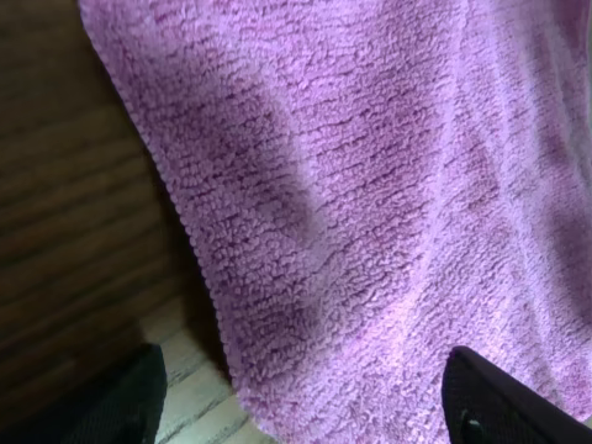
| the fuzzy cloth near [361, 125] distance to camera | 13.7 centimeters. |
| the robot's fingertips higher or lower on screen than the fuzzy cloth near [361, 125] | Lower. |
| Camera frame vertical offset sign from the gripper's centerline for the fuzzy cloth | Up. |
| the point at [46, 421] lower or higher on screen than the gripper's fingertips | Lower. |
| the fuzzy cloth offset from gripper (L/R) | 2.2 centimeters to the right. |
